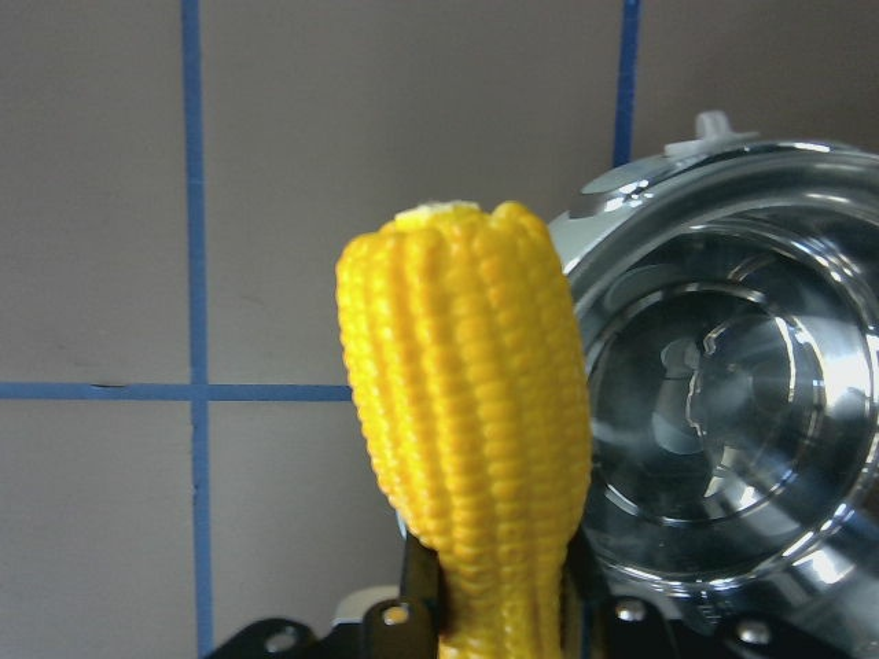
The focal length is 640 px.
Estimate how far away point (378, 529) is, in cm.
38.6
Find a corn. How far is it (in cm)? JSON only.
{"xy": [459, 323], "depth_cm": 12.1}
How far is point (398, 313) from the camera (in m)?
0.121
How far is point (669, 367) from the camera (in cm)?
34.9
